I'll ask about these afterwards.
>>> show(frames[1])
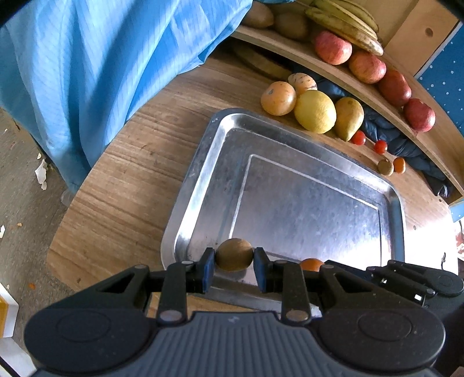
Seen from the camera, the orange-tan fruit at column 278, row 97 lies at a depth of 24 cm.
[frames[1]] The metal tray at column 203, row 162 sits 20 cm from the camera.
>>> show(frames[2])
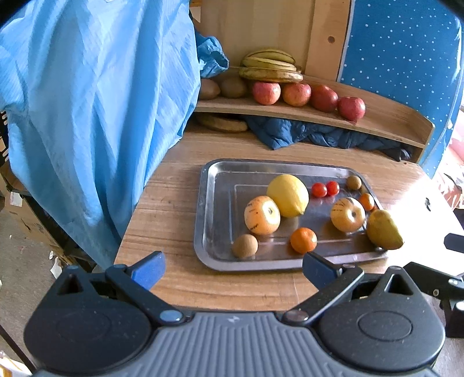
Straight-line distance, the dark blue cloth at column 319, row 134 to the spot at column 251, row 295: 40 cm.
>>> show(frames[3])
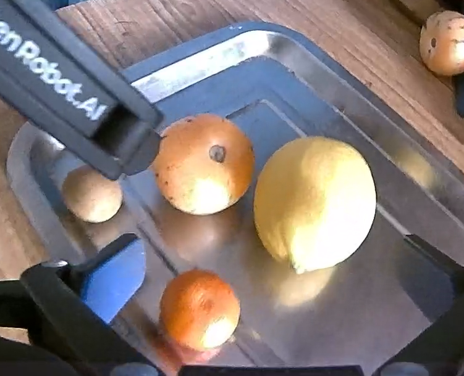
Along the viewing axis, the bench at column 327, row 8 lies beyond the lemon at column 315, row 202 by 16 cm.
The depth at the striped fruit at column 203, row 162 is 21 cm.
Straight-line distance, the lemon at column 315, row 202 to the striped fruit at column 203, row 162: 5 cm.
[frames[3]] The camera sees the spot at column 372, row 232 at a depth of 24 cm.
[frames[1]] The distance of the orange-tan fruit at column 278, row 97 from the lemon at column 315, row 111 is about 5 cm.
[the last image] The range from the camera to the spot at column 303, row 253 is 20 cm.
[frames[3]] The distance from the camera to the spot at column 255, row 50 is 30 cm.
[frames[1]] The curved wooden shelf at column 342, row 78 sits 27 cm from the camera.
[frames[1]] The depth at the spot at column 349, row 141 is 31 cm.
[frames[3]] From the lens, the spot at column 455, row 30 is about 29 cm away.
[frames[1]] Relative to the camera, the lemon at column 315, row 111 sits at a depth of 24 cm.
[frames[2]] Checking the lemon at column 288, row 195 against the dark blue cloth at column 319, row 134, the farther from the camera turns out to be the dark blue cloth.
